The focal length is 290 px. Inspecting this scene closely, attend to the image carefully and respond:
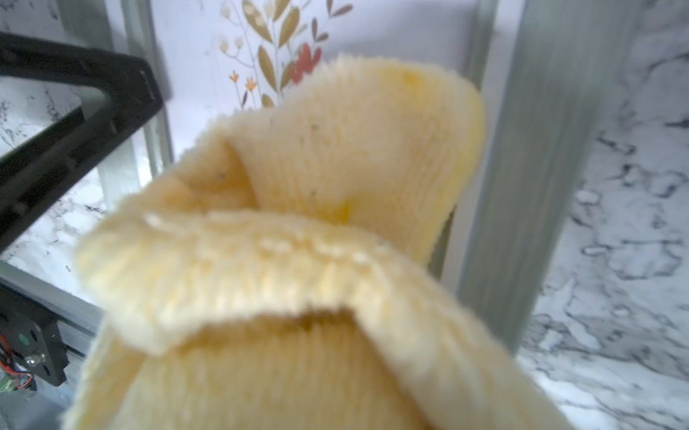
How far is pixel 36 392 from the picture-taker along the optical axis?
0.27m

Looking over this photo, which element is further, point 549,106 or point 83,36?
point 83,36

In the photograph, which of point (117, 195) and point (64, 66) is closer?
point (64, 66)

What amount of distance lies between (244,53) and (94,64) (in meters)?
0.05

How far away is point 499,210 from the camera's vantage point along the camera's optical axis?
0.294 feet

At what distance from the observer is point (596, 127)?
7.9cm

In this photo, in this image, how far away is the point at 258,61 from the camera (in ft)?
0.31

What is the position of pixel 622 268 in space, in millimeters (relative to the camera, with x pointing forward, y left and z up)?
(92, -81, -14)

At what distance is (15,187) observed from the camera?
0.07 metres

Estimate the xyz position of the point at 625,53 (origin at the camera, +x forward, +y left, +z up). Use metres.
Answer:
(0.072, -0.067, 0.037)

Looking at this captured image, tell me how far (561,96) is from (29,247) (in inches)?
11.55

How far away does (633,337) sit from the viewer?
99 millimetres

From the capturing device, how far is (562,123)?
79mm

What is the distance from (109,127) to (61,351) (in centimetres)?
23.0

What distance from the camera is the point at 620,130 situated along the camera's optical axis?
7.9cm

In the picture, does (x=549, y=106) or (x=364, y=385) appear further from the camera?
(x=549, y=106)

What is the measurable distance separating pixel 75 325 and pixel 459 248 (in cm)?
26.5
